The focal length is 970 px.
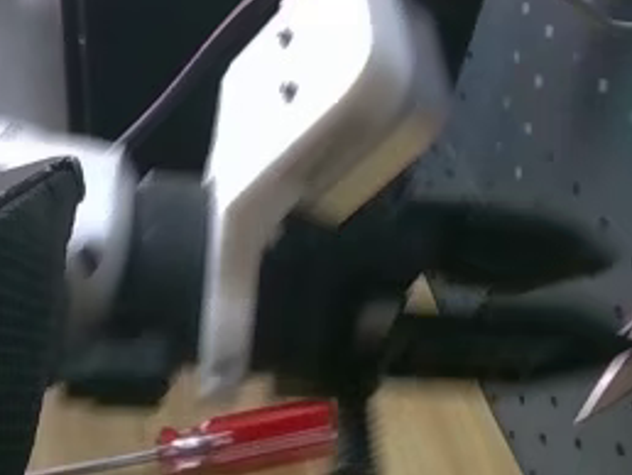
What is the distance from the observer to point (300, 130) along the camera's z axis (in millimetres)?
218

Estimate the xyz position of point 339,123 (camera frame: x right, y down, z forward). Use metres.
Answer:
(0.005, -0.025, 0.213)

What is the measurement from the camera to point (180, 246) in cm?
25.4

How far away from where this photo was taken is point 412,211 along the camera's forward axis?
0.256m

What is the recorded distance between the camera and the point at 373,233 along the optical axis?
247 mm

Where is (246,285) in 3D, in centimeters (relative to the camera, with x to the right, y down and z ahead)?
(-1.7, 1.1, 24.3)

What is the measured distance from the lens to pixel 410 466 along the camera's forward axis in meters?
0.489

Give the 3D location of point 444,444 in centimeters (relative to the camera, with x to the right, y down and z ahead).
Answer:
(6.5, 10.2, 50.1)

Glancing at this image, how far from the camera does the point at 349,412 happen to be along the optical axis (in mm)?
277

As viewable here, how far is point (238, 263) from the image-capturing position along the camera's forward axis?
23.9 centimetres

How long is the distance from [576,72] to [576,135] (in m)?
0.029

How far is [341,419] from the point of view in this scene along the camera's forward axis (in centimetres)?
27.8

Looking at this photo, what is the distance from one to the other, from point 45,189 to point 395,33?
0.129m

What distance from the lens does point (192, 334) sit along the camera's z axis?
0.253 meters
